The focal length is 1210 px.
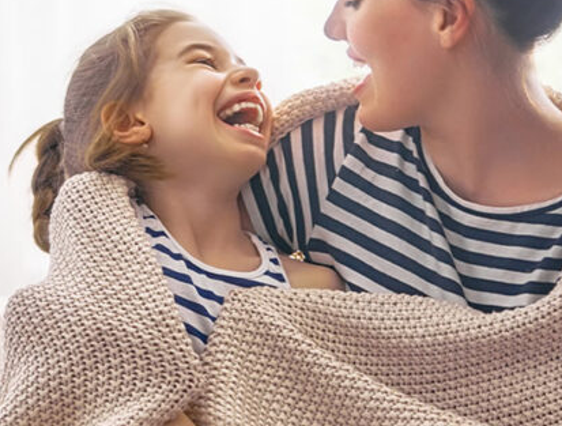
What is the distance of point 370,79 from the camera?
1.42m

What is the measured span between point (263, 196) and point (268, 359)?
0.80 ft

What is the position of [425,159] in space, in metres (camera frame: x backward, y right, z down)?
(-1.44, 0.17, -0.06)

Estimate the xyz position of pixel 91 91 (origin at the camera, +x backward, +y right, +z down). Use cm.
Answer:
(-146, -23, -15)

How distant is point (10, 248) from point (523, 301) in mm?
1228

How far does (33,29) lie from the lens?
2.23 meters

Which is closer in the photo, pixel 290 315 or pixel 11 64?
pixel 290 315

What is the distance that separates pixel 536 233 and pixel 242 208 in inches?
14.4

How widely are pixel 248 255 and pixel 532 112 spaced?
37 cm

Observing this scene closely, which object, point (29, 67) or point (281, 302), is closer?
point (281, 302)

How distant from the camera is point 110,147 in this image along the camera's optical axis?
1.40 m

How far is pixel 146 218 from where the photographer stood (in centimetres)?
141

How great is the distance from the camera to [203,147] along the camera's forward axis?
1.40 metres

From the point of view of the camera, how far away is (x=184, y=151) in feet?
4.61

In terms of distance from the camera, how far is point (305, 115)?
1488 millimetres

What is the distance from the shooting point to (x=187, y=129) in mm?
1404

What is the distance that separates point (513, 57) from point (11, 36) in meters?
1.15

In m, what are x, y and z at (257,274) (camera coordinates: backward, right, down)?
(-1.40, -0.03, 0.07)

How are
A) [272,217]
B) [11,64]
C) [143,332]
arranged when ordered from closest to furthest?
1. [143,332]
2. [272,217]
3. [11,64]

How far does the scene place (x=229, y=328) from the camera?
132cm

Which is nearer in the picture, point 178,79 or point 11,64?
point 178,79

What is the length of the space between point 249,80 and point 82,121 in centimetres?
21

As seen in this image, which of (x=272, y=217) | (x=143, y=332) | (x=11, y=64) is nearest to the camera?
(x=143, y=332)
